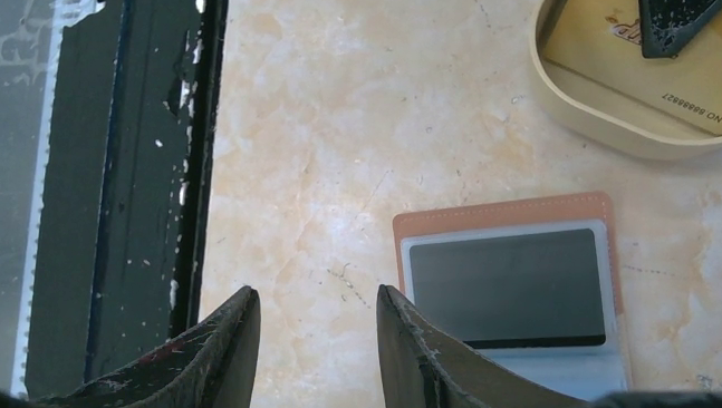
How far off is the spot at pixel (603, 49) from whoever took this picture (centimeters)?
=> 23.3
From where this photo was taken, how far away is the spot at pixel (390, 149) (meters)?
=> 0.271
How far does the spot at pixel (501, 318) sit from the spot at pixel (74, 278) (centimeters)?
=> 27.4
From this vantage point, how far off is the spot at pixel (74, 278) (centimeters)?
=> 31.2
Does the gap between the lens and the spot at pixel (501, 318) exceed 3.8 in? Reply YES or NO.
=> YES
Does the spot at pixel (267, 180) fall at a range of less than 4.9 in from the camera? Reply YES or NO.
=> NO
